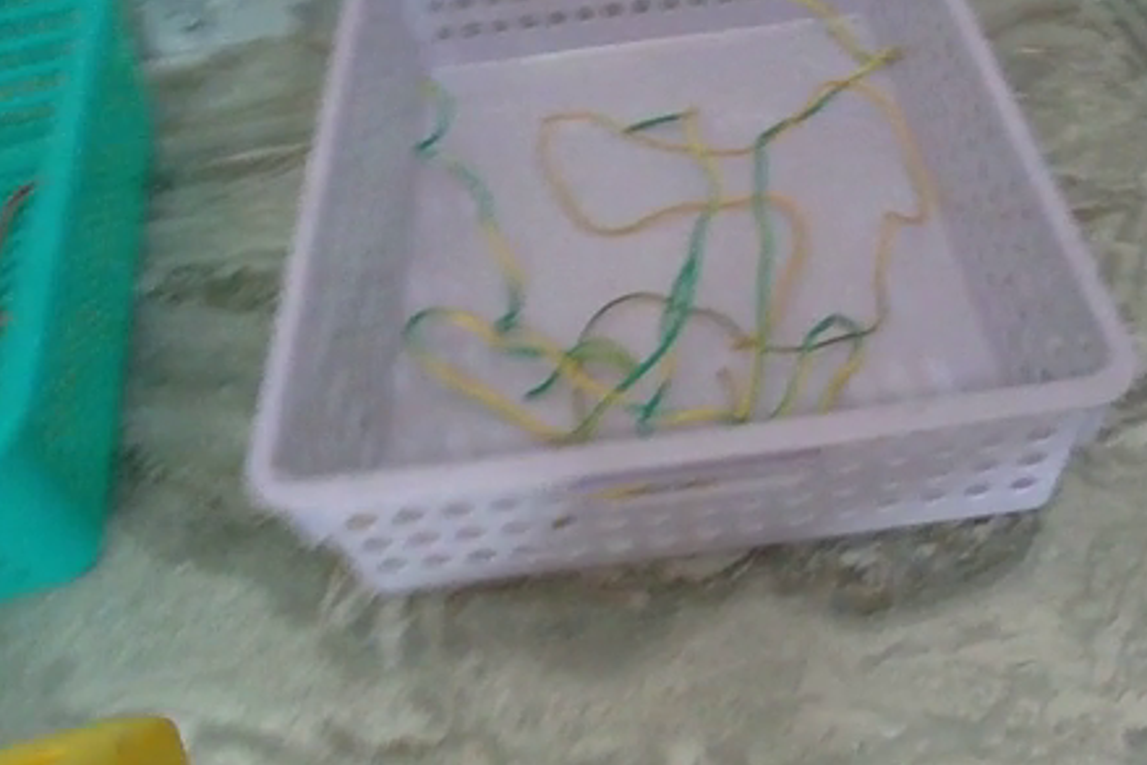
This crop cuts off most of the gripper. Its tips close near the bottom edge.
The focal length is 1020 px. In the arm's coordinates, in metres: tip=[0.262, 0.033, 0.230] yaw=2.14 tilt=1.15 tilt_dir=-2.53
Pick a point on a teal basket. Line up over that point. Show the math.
Teal basket: pixel (6, 507)
Where the gripper would land: below the picture
Error right in the picture: about -0.226 m
Error up in the picture: about 0.141 m
Picture right, in the arm's axes = (cos(yaw), sin(yaw)) = (cos(2.14), sin(2.14)) = (-0.539, 0.842)
Picture up, in the arm's axes = (-sin(yaw), cos(yaw)) = (-0.842, -0.539)
Move = error right * picture right + error up * picture up = -0.226 * (-0.539, 0.842) + 0.141 * (-0.842, -0.539) = (0.003, -0.266) m
Target = tip + move = (0.262, 0.033) + (0.003, -0.266) = (0.265, -0.233) m
Length of the move = sqrt(0.003^2 + (-0.266)^2) = 0.266 m
Lined up to begin with (within 0.02 m)? 0.266 >= 0.02, so no
